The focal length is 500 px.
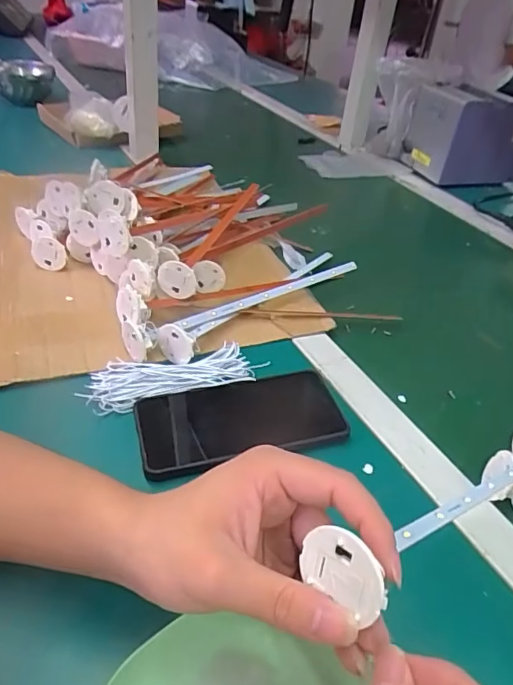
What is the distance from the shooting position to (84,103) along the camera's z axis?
83.1cm

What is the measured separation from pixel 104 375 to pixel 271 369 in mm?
145

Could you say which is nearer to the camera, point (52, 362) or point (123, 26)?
point (52, 362)

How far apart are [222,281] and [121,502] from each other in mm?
317

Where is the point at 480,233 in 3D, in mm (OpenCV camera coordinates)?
(343, -167, 775)

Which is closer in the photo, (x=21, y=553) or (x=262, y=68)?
(x=21, y=553)

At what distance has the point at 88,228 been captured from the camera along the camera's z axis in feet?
1.69

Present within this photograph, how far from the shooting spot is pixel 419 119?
0.89 meters

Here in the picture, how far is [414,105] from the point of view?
2.946 feet

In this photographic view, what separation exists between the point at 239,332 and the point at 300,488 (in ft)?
0.92

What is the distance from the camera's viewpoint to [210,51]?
118.4 centimetres

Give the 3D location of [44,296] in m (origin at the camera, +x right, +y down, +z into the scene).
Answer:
(-0.216, -0.046, 0.515)

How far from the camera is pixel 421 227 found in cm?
77.4

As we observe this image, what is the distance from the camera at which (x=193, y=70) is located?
1.20m

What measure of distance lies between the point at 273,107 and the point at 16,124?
56.6cm

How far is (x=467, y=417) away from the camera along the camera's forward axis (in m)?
0.46

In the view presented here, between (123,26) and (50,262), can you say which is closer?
(50,262)

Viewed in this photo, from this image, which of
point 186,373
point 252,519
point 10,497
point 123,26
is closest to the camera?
point 252,519

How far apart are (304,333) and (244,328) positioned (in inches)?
2.41

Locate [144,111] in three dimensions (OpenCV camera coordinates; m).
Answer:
(-0.166, -0.343, 0.748)

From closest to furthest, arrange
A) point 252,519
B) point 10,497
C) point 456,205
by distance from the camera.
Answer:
point 252,519
point 10,497
point 456,205

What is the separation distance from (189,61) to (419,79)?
1.925ft

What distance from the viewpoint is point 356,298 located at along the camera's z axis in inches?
22.82
